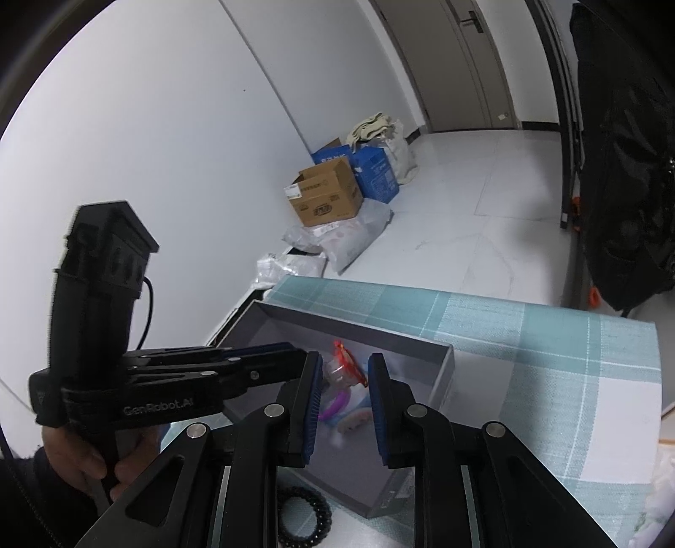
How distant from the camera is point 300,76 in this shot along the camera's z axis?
39.23 inches

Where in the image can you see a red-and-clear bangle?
[344, 371]

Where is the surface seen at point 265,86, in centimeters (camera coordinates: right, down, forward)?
(-36.8, -95.7, 87.7)

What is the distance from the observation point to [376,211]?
1087 mm

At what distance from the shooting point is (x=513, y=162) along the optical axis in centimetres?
112.8

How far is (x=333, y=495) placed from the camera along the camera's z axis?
0.097m

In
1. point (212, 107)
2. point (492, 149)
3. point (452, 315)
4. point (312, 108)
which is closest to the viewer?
point (452, 315)

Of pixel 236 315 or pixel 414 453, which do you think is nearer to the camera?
pixel 414 453

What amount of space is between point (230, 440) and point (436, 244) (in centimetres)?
96.8

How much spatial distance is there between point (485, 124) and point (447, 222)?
1487mm

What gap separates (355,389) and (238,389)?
10.3 cm

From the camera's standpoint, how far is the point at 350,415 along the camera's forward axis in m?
0.171

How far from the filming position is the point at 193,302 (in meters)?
0.893

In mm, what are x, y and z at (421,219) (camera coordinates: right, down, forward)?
(335, -322, 1073)

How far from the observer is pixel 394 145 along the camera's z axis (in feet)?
3.993

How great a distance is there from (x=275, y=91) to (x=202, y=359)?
1286 mm

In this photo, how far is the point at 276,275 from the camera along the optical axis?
1032mm

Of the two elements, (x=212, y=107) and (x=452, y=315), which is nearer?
(x=452, y=315)
